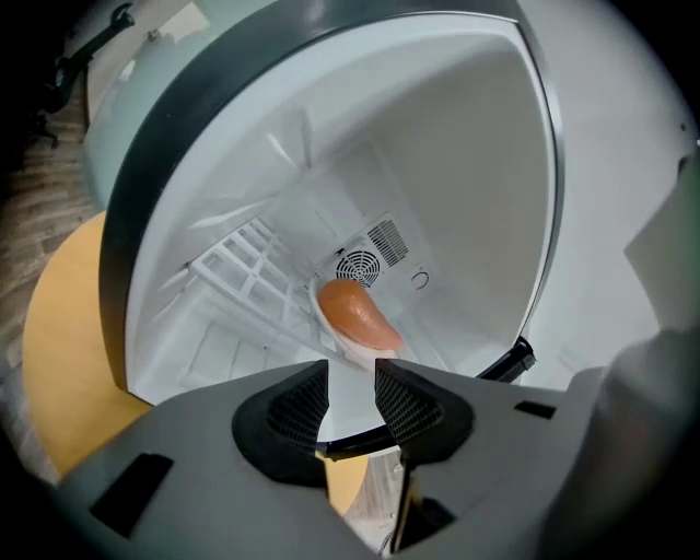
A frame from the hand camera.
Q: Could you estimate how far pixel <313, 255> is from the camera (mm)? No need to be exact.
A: 265 mm
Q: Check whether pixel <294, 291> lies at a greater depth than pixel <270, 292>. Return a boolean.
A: True
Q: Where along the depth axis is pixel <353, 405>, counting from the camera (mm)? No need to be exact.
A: 304 mm
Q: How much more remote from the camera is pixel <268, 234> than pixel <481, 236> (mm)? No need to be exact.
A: 39 mm
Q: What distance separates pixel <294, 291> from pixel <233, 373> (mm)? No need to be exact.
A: 207 mm
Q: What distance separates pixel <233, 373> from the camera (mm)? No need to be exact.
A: 213 mm
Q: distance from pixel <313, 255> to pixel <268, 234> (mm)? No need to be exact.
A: 91 mm
